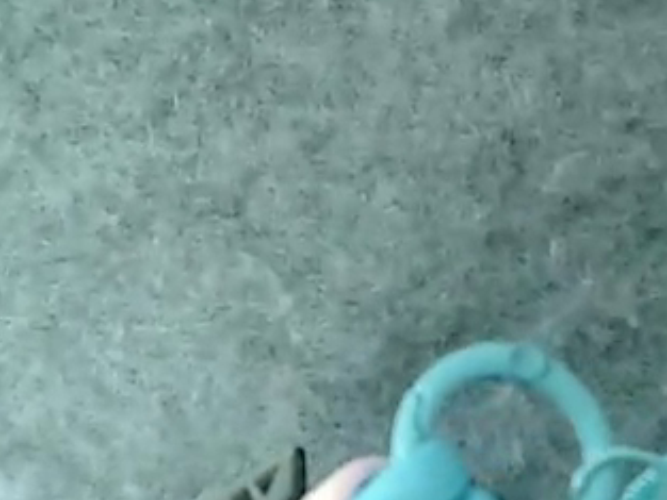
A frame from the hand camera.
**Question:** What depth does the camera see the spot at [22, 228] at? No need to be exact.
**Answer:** 21 centimeters

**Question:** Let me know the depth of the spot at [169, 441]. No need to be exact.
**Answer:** 20 centimeters

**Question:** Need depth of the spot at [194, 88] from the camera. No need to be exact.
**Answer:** 22 centimeters

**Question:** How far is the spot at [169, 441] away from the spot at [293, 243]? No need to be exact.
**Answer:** 5 centimeters

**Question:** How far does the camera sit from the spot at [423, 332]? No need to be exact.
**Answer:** 19 centimeters

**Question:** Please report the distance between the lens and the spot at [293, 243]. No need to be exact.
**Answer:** 20 centimeters

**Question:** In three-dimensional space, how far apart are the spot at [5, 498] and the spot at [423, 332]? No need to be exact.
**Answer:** 9 centimeters

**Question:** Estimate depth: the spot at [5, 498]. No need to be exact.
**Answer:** 20 centimeters

